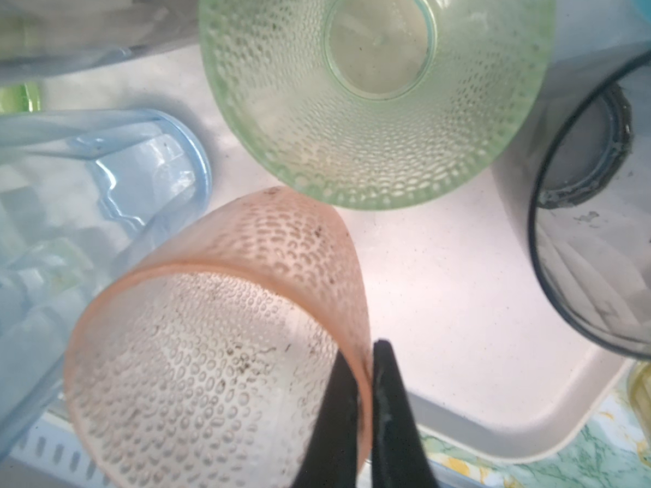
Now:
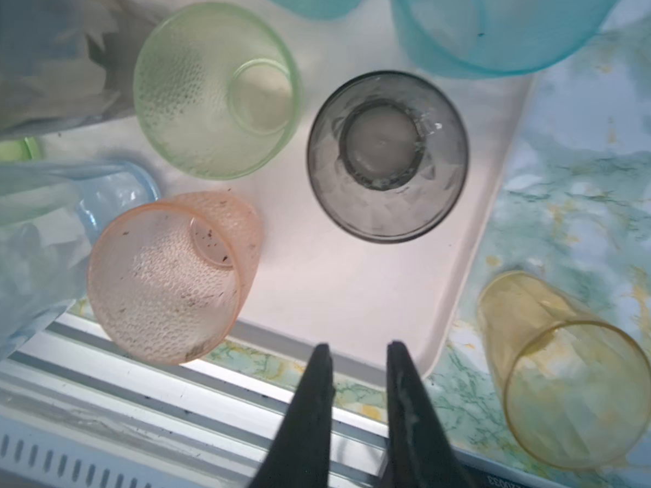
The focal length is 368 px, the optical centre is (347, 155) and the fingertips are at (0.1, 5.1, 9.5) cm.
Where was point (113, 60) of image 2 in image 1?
out of view
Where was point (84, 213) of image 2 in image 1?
[108, 211]
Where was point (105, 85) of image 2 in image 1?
out of view
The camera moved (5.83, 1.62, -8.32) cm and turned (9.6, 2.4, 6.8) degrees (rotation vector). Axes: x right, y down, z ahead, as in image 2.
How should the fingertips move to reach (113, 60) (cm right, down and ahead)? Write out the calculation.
Same point in image 1: out of view, so can't triangulate
Estimated depth ≈ 15.8 cm
Right of the camera ≈ -10.2 cm
Down from the camera ≈ -3.8 cm
From the fingertips = (right, down, depth) − fingertips = (-10.2, -3.8, 15.8) − (0.1, 5.1, 9.5) = (-10.3, -8.9, 6.3) cm
Between the fingers? no
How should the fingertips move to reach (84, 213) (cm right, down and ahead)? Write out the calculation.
Same point in image 1: (108, 211)
Lens distortion: small
Corrected for the turn = (108, 211) rotated by (-9.6, -2.4, -6.8) degrees = (86, 311)
Shift in y = 311 − 213 = 98 px
Pixels from centre = 311 − 155 = 156 px
Depth = (focal length × move down − pixels from centre × move ahead) ÷ shift = (368 × 1.62 − 156 × (-8.32)) ÷ 98 = (596.16 − (-1297.92)) ÷ 98 = 1894.08 ÷ 98 = 19.3 cm
Right of the camera ≈ -13.9 cm
Down from the camera ≈ 2.8 cm
From the fingertips = (right, down, depth) − fingertips = (-13.9, 2.8, 19.3) − (0.1, 5.1, 9.5) = (-14.0, -2.3, 9.8) cm
Between the fingers? no
